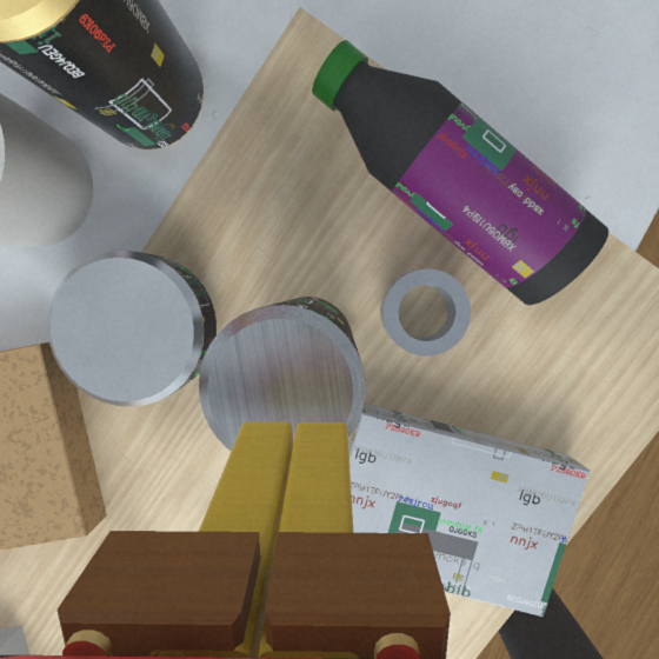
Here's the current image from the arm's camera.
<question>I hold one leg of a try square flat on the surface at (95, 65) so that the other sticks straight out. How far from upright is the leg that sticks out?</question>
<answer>90°</answer>
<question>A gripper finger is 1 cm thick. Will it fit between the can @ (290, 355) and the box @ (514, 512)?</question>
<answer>yes</answer>
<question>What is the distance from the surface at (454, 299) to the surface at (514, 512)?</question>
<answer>13 cm</answer>
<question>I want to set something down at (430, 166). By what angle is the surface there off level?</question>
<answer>29°</answer>
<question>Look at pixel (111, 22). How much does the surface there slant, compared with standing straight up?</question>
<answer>0°</answer>
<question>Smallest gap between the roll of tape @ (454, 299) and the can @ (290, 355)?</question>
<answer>2 cm</answer>
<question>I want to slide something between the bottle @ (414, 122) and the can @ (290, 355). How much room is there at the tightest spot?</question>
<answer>7 cm</answer>
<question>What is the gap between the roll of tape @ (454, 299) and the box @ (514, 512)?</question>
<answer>4 cm</answer>
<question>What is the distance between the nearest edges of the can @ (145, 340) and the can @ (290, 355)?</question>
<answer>3 cm</answer>
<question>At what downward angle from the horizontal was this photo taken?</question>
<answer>85°</answer>
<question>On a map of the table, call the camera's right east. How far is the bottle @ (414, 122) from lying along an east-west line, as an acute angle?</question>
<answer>39°</answer>
